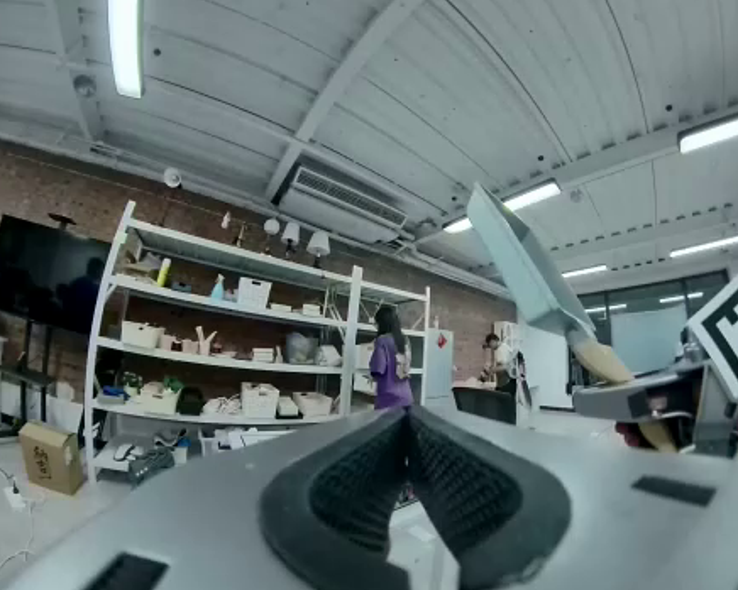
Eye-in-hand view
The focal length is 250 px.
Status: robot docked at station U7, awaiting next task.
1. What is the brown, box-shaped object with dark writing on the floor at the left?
A cardboard box
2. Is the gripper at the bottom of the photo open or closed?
The gripper looks closed or nearly so, with its dark finger tips meeting.
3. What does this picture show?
A wide-angle view from a gripper in a workshop-like room, with white shelves of assorted items along a brick wall, a person in a purple top, and another person farther back.
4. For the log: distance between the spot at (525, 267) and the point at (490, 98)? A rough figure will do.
Roughly 1.9m
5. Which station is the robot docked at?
Station U7
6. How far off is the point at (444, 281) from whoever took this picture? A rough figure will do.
Roughly 4.1m
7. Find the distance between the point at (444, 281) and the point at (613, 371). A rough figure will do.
Roughly 4.1m
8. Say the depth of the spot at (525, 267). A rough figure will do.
Roughly 0.2m
